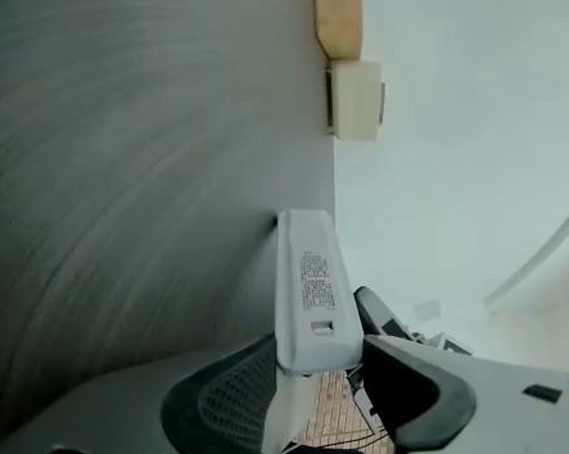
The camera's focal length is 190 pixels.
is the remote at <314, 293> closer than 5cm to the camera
nope
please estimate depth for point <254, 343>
approximately 7.7cm
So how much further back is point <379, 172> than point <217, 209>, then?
approximately 55.9cm
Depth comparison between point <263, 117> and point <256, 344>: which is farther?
point <263, 117>
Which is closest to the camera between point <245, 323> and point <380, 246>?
point <245, 323>
